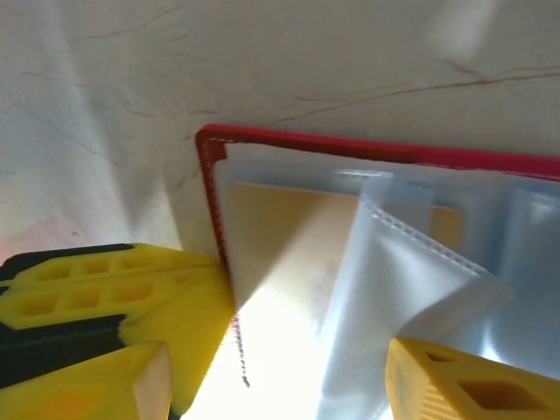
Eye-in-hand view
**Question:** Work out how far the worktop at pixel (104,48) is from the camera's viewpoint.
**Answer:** 11.8 cm

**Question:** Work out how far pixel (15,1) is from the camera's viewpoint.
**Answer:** 13.0 cm

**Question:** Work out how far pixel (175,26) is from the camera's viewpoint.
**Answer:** 10.0 cm

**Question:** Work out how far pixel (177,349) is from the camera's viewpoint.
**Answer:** 10.5 cm

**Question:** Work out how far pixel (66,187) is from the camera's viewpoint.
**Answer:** 16.6 cm

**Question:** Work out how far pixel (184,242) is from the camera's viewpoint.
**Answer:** 13.9 cm

